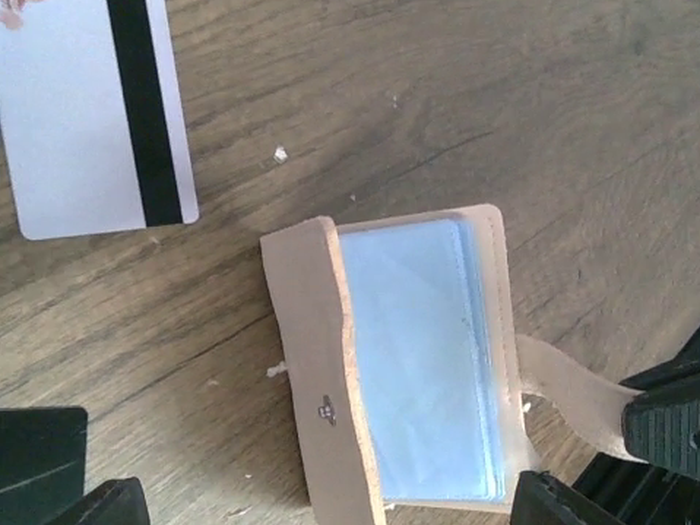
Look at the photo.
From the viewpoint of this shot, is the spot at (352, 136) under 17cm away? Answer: no
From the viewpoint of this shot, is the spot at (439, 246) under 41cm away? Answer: yes
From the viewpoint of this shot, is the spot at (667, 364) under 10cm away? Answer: no
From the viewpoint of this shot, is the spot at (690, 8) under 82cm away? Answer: yes
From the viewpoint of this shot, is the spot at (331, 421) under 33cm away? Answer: yes
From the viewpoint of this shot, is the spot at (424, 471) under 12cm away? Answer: no
